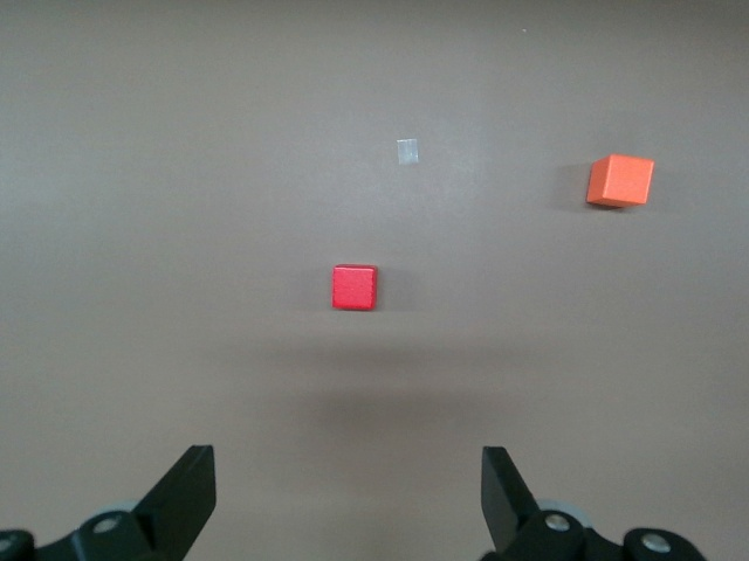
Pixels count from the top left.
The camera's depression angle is 84 degrees.
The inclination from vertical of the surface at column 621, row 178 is 89 degrees.
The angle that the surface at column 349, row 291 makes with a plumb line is 88 degrees.
